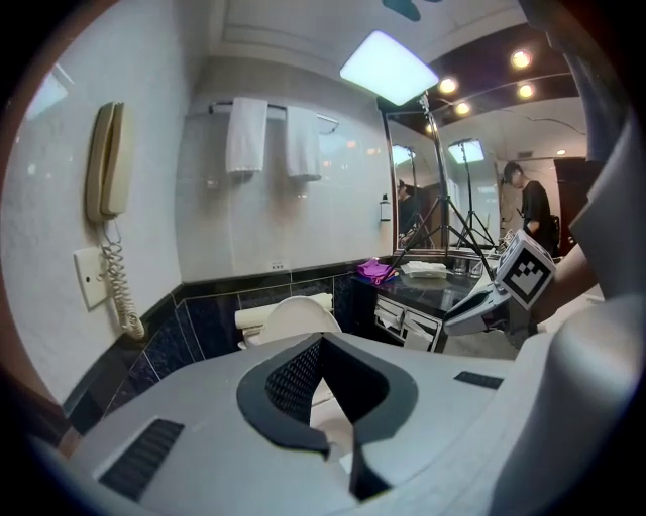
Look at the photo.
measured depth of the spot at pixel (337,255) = 78.5 cm
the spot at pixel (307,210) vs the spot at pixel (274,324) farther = The spot at pixel (307,210)
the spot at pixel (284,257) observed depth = 66.3 cm
